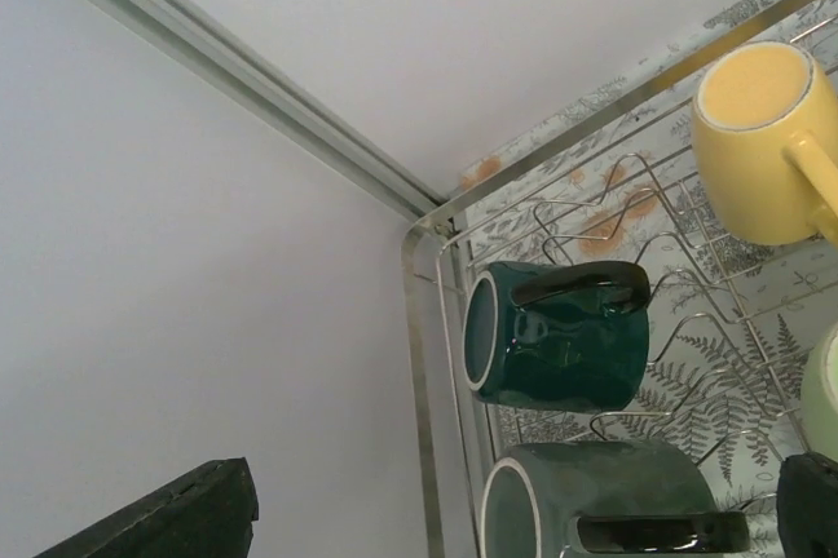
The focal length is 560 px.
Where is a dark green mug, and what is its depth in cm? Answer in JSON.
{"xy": [554, 346], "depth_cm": 29.6}
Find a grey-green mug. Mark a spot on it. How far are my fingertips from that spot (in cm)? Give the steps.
Where the fingertips would meet: pixel (512, 486), depth: about 9.5 cm
Grey-green mug: pixel (603, 523), depth: about 23.0 cm
Ahead = object depth - fingertip depth = 23.0 - 9.5 = 13.5 cm
Right of the fingertips: about 4.0 cm
Down from the fingertips: about 6.4 cm
Distance = sqrt(ahead^2 + right^2 + down^2) = sqrt(13.5^2 + 4.0^2 + 6.4^2) = 15.5 cm
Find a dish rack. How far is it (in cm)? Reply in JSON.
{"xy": [520, 220], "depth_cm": 50.9}
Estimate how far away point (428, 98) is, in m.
0.501
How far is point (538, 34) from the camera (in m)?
0.465
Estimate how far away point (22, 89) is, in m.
0.288
